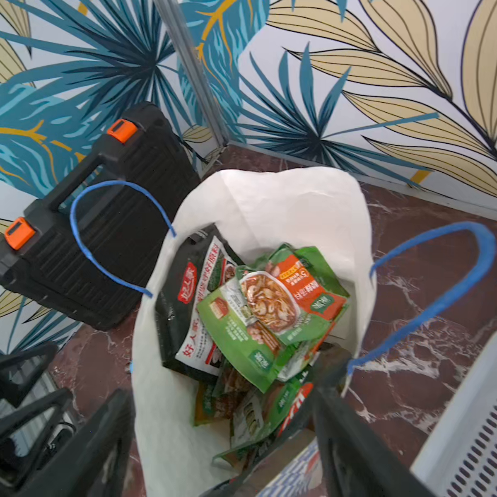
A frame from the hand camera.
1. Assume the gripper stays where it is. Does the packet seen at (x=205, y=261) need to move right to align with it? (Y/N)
Y.
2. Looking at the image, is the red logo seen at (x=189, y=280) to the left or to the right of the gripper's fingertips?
left
